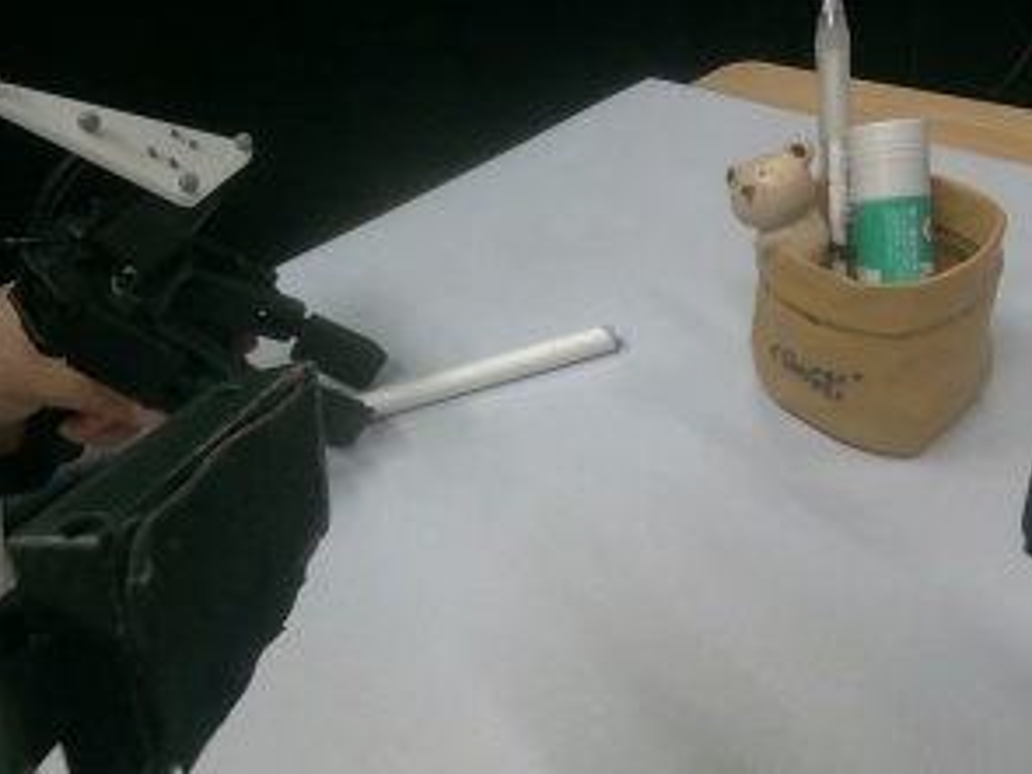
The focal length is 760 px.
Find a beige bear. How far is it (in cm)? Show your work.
Location: (771, 183)
Endpoints: (732, 212), (815, 197)
Span in pixels = √((815 - 732)² + (212 - 197)²) = 84 px
True span ≈ 2.7 cm
Distance from the camera = focal length · true span / span in pixels = 760 · 2.7 / 84 = 24.4 cm
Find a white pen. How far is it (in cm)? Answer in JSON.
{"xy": [830, 33], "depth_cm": 26.3}
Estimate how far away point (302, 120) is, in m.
0.853
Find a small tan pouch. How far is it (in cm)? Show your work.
Location: (872, 355)
Endpoints: (756, 297), (988, 323)
Span in pixels = √((988 - 756)² + (323 - 297)²) = 233 px
True span ≈ 7.5 cm
Distance from the camera = focal length · true span / span in pixels = 760 · 7.5 / 233 = 24.5 cm
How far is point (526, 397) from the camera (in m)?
0.341
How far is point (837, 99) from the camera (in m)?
0.265
